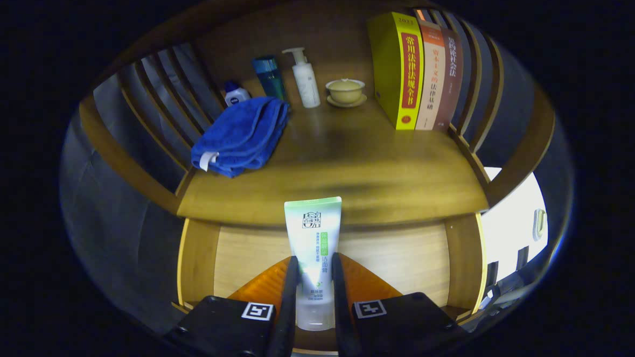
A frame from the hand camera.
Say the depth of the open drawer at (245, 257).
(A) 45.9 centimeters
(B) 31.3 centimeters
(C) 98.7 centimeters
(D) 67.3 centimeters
(B) 31.3 centimeters

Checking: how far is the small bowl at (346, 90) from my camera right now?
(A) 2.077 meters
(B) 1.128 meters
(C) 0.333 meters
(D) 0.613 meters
(C) 0.333 meters

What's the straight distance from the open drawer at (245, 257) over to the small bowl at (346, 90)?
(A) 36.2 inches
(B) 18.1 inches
(B) 18.1 inches

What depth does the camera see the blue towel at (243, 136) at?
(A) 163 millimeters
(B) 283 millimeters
(B) 283 millimeters

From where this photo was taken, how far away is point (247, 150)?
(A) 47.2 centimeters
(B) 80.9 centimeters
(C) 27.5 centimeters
(C) 27.5 centimeters

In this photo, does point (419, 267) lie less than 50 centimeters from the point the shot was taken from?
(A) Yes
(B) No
(A) Yes

